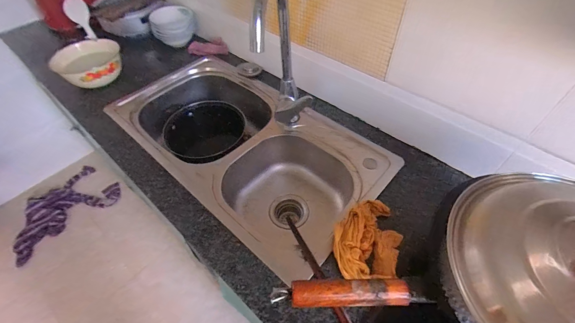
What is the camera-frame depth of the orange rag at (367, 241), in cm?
55.7
